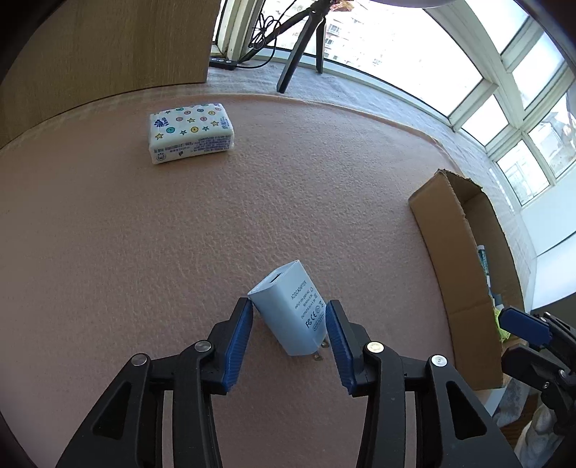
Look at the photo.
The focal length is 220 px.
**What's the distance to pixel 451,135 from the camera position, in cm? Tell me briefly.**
From the lens, pixel 451,135 is about 59.1 centimetres away.

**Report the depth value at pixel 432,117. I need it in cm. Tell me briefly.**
Pixel 432,117 has a depth from the camera of 59.2 centimetres.

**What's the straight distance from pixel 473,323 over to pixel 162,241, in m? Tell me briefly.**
Pixel 162,241 lies at a distance from pixel 473,323 of about 0.290 metres.

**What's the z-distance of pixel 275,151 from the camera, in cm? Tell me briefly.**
Seen from the camera, pixel 275,151 lies at a depth of 21.1 centimetres.

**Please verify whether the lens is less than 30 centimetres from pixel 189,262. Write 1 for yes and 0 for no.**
1

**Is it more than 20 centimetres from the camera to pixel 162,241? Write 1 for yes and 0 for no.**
0

